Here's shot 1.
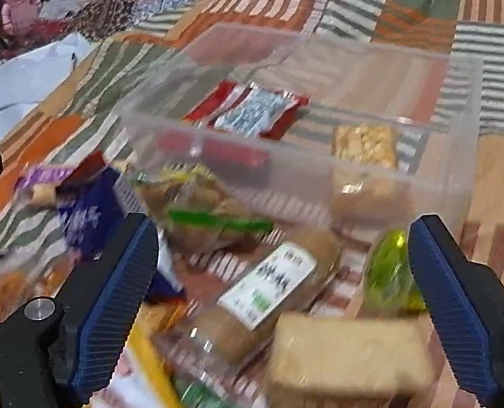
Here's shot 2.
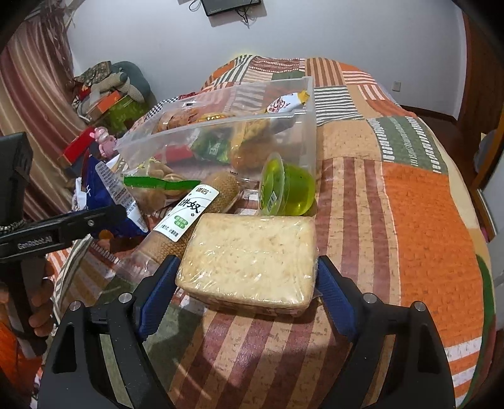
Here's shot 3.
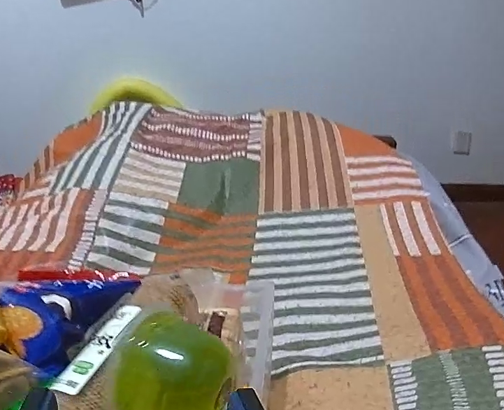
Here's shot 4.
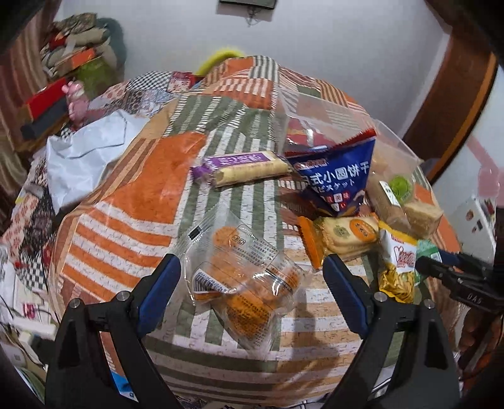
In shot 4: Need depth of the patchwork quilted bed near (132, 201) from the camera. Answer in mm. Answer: 192
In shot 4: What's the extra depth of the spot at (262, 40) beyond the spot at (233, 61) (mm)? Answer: 414
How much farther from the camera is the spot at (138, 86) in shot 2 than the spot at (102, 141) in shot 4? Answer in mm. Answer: 818
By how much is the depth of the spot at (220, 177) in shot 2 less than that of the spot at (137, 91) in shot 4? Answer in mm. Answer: 525
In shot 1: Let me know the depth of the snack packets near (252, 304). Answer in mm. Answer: 233
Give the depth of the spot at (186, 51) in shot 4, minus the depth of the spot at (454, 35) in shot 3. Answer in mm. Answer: -332
